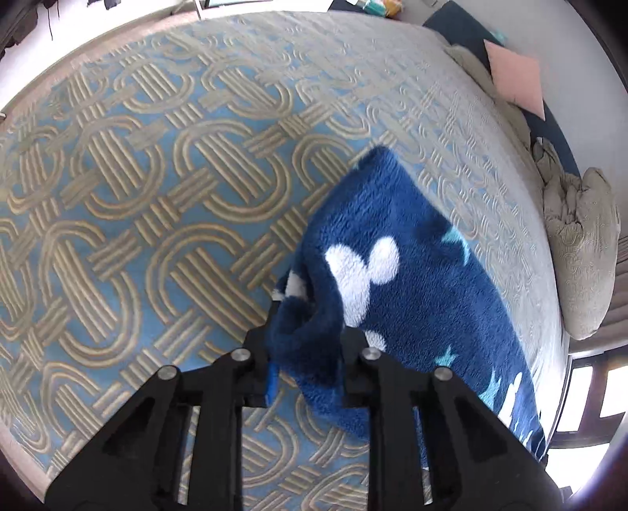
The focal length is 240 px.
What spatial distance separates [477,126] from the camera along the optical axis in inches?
16.32

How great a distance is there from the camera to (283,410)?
0.120 meters

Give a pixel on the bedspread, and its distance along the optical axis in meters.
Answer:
(157, 197), 0.124 meters

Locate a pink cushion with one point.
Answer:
(514, 79)

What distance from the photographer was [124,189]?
11.6cm

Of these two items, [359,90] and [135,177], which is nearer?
[135,177]

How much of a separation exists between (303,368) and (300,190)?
0.375ft

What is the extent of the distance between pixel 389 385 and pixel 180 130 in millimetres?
187

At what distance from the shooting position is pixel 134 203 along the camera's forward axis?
117mm

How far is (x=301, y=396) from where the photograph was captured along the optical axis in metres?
0.127

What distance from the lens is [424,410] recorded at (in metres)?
0.061

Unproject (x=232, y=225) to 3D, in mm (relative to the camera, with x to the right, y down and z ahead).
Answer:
(-44, -14, 138)

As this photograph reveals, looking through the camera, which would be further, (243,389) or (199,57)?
(199,57)

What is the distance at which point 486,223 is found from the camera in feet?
0.895

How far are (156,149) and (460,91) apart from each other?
2.441 feet

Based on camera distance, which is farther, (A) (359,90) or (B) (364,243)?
(A) (359,90)

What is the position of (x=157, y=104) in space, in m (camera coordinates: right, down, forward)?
(-0.116, -0.113, 0.137)

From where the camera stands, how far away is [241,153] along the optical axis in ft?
0.503

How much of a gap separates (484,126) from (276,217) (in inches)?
25.73
